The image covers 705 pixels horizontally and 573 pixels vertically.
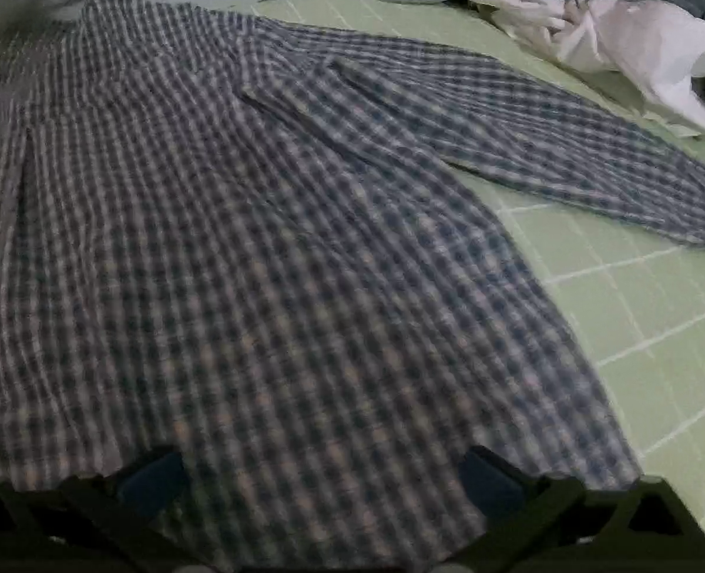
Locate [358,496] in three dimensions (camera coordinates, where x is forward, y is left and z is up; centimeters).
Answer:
(12.9, -0.3, -6.7)

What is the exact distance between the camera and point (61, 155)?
0.728 ft

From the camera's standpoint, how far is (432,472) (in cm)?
13.5

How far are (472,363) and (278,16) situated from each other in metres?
0.369

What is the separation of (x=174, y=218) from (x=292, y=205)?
0.056 m

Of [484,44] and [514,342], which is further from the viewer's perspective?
[484,44]

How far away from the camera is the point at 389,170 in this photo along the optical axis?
219 millimetres

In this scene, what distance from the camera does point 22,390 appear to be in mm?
138

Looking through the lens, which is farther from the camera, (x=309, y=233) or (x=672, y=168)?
(x=672, y=168)

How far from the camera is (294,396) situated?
5.81 inches

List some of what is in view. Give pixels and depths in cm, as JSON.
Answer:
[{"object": "blue plaid shirt", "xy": [210, 217], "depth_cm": 19.4}, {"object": "green gridded mat", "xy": [681, 310], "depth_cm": 19.0}]

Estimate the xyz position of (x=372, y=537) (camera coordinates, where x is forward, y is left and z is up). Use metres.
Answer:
(0.121, -0.007, -0.078)

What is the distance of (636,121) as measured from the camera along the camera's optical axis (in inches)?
12.43

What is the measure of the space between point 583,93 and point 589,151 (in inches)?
4.34

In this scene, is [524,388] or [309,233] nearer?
[524,388]

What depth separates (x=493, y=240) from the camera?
0.196 meters

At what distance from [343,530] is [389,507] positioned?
1.7 cm

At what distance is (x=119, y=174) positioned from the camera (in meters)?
0.212
